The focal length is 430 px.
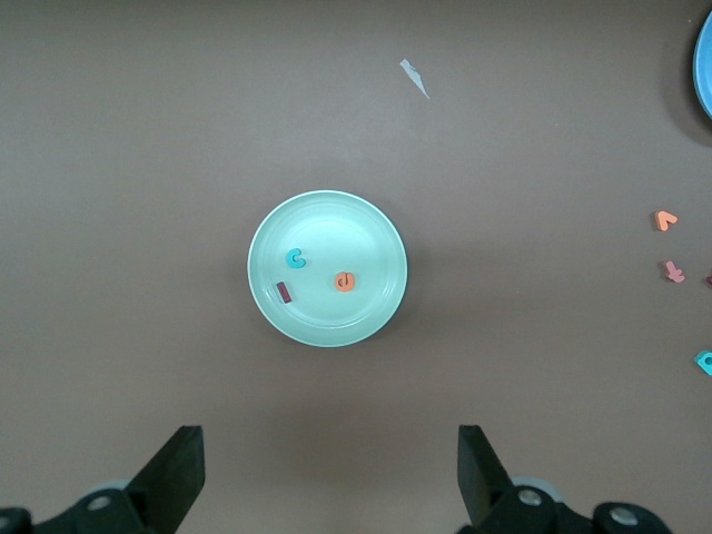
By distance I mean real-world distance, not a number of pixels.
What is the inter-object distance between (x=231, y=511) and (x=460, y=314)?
17.32 inches

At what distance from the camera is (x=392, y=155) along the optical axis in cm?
53.2

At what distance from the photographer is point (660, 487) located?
613 millimetres

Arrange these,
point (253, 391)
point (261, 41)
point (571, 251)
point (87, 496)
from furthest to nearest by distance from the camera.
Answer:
point (253, 391)
point (571, 251)
point (261, 41)
point (87, 496)

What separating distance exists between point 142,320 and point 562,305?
55.9 centimetres

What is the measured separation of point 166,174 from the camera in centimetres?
53.9

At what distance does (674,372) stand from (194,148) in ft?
2.292

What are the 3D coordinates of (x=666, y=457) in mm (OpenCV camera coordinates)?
(435, 263, 604)

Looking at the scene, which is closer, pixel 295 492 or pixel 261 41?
pixel 261 41

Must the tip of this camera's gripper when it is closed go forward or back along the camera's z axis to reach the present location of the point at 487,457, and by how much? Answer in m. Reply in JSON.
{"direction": "back", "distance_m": 0.040}

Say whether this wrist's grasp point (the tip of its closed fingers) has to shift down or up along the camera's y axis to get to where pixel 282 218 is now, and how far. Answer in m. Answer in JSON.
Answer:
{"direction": "up", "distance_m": 0.128}

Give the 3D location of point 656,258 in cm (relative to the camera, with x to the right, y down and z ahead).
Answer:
(38.4, -1.7, 55.2)

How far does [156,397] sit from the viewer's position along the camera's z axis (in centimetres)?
59.6

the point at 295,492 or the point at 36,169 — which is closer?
the point at 36,169

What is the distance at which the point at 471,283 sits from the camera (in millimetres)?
561

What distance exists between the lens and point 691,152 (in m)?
0.527

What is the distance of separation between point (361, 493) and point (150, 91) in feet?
1.988

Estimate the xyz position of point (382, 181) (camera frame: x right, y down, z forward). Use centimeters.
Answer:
(2.8, -11.2, 53.9)

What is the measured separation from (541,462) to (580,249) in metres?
0.305

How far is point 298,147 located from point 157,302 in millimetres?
277

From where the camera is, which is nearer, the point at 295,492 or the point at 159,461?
the point at 159,461

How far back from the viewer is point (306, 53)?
1.678ft

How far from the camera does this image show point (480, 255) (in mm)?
555

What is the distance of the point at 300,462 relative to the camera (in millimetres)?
612

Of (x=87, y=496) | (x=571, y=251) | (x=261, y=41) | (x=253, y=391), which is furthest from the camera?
(x=253, y=391)

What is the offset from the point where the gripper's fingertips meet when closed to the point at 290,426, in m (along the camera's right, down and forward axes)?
(-0.086, 0.154, 0.438)

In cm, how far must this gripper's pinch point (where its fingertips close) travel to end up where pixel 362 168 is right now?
41.8
